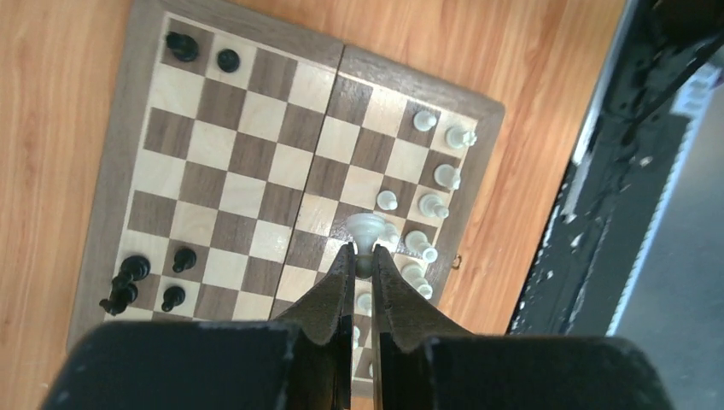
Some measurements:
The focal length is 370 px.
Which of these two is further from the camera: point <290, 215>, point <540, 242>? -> point <540, 242>
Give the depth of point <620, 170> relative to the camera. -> 14.6 in
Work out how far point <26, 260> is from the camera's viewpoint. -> 11.2 in
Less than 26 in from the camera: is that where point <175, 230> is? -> yes
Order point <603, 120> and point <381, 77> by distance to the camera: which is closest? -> point <381, 77>
